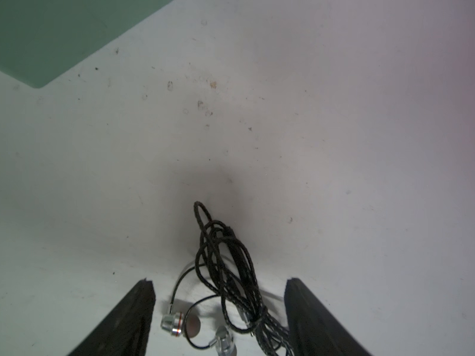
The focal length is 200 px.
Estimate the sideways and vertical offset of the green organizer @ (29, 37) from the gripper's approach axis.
Left: 8.6 cm, up: 9.9 cm.
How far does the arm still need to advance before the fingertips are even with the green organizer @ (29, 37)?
4.3 cm.
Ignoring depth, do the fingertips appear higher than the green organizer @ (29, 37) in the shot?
No.
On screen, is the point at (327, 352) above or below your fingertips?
Below.
